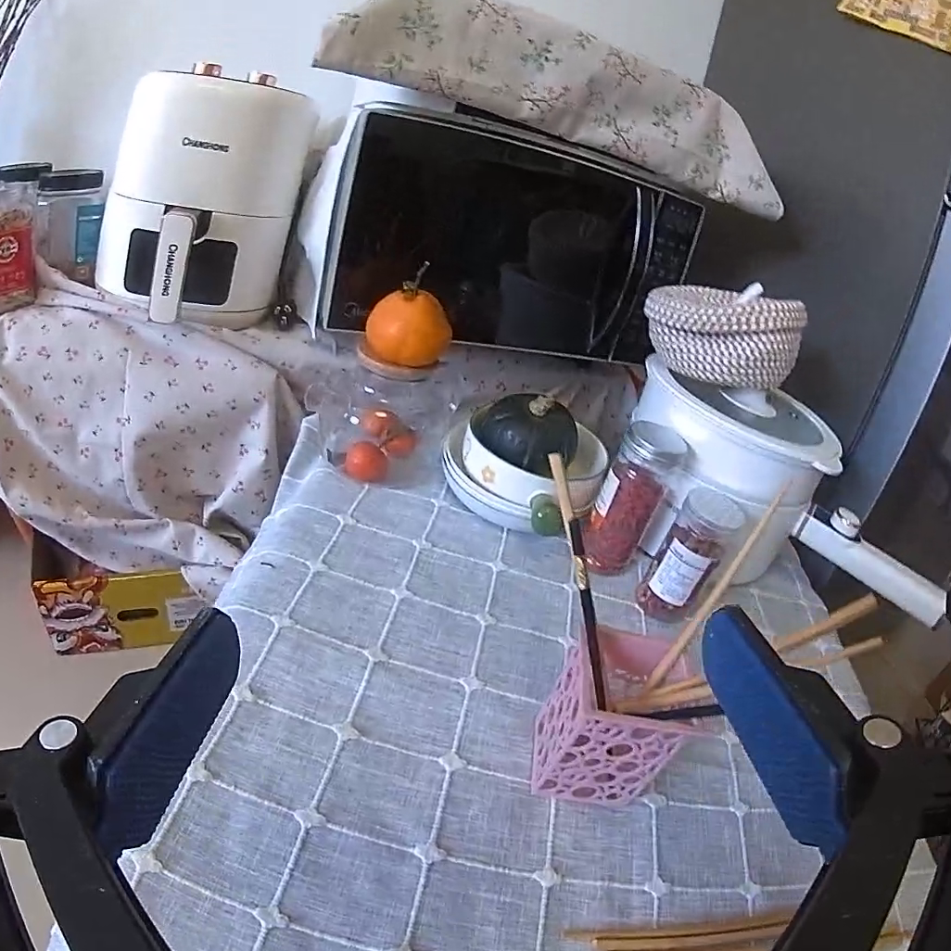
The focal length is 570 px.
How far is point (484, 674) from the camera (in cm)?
40.9
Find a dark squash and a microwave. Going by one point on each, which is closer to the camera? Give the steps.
Dark squash: at (518, 429), depth ≈ 56.5 cm
Microwave: at (544, 241), depth ≈ 62.7 cm
Comparison: 56.5 < 62.7
Closer to the camera: dark squash
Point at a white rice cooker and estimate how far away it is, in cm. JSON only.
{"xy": [754, 446], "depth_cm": 47.8}
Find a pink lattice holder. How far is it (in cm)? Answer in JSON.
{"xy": [590, 755], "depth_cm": 29.9}
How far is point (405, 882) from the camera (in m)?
0.254
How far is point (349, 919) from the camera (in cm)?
22.5
